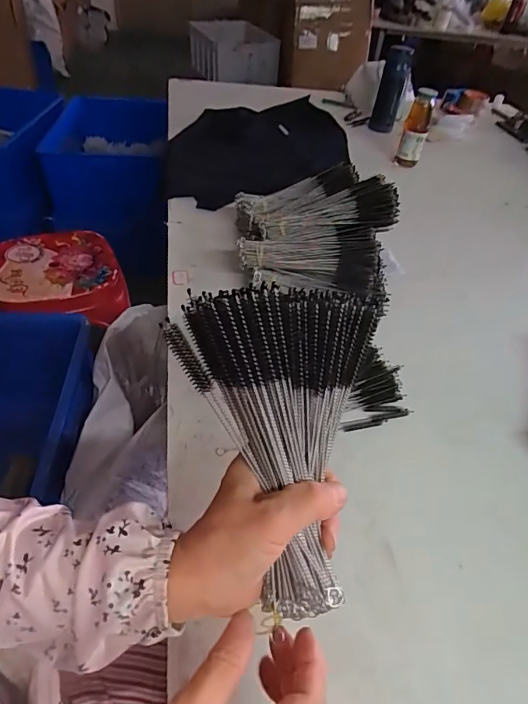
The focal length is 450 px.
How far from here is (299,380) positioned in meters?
0.26

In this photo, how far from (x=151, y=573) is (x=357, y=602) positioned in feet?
0.72

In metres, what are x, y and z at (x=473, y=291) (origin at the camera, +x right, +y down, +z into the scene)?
(0.352, -0.102, 0.752)

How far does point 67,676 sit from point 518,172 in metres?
1.32

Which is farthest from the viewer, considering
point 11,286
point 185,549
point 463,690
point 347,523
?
point 11,286

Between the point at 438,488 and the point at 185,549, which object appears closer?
the point at 185,549

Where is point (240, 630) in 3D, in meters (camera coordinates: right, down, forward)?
(-0.013, 0.154, 0.247)

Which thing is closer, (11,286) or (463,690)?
(463,690)

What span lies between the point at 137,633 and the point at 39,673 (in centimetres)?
13.1

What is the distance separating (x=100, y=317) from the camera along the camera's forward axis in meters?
1.03

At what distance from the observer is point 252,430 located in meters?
0.26

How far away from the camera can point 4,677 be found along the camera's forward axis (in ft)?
1.05

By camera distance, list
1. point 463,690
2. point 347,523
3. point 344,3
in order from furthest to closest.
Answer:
point 344,3 → point 347,523 → point 463,690

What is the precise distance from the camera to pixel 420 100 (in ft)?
3.26

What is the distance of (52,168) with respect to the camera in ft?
4.93

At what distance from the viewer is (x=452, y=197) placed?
3.447 feet

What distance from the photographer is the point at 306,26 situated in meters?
2.21

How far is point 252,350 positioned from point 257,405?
0.107 feet

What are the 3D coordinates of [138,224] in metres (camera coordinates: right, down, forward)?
(-0.429, -0.435, 1.526)

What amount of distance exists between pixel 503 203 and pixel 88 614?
3.475ft

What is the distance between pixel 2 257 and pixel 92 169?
57.9 cm

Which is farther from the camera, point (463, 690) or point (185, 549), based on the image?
point (463, 690)

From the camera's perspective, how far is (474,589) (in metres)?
0.40
